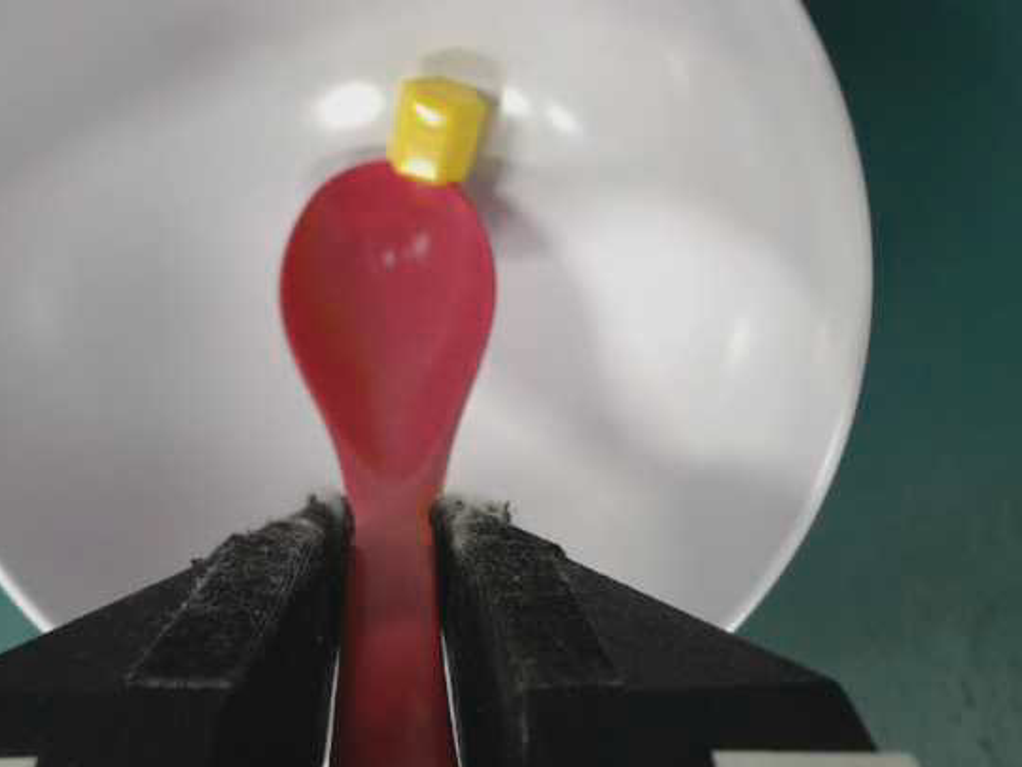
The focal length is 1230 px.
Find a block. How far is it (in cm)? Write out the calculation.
Location: (436, 131)
Opposite edges: (423, 182), (454, 79)
Size in the image = √((454 - 423)² + (182 - 79)²) = 108 px
Real size ≈ 1.8 cm
Depth = focal length × real size / size in the image = 1230 × 1.8 / 108 = 20.5 cm
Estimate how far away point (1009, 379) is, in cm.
23.3
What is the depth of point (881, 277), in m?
0.234
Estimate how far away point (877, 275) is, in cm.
23.4
